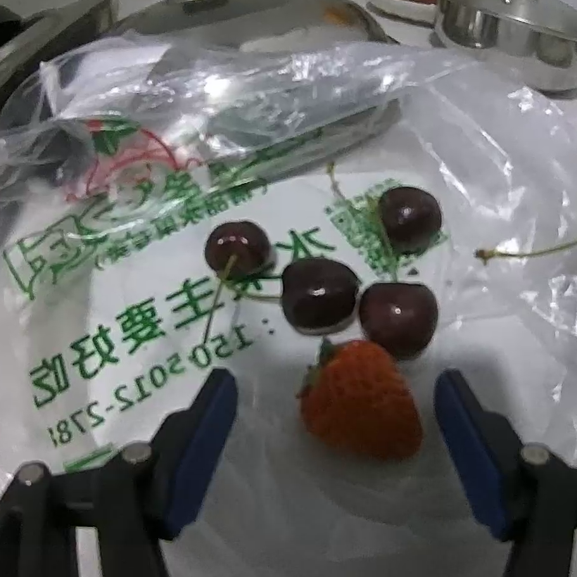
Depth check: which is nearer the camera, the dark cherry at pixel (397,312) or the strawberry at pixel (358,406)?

the strawberry

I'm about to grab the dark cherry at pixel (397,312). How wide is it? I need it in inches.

1 inch

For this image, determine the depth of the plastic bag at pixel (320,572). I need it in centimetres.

9 centimetres

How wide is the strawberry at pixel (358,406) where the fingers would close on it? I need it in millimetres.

34 millimetres

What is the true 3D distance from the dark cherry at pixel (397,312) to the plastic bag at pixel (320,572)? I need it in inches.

3 inches

